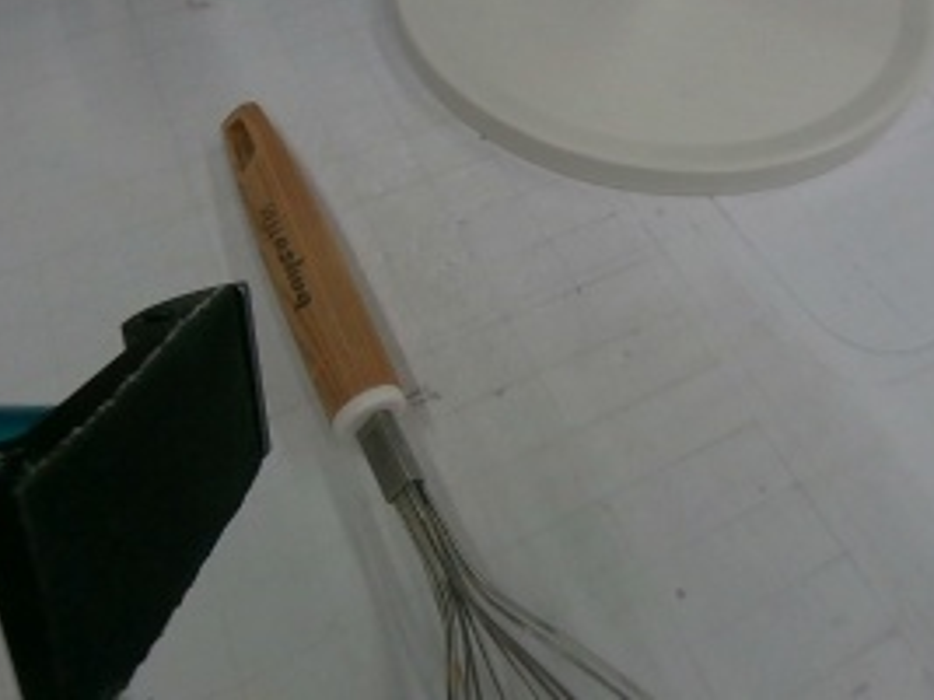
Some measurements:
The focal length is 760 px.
the on-screen vertical direction for getting the whisk at (x=512, y=656) to the wooden handle at (x=316, y=292) is up
If the wooden handle at (x=316, y=292) were picked up and set down at the whisk at (x=512, y=656), it would have traveled across the image to the right.
